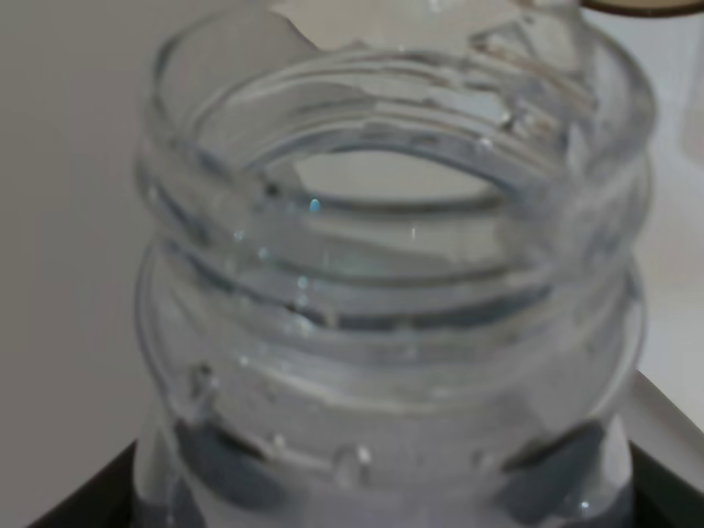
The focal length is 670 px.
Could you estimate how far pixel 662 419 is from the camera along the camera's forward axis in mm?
336

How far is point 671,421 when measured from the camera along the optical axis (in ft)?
1.091

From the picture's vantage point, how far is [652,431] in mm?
346

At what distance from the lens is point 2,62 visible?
36.2 centimetres

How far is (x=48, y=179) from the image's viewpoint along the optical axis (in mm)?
341

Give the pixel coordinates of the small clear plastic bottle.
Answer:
(396, 331)

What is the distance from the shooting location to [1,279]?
12.76 inches
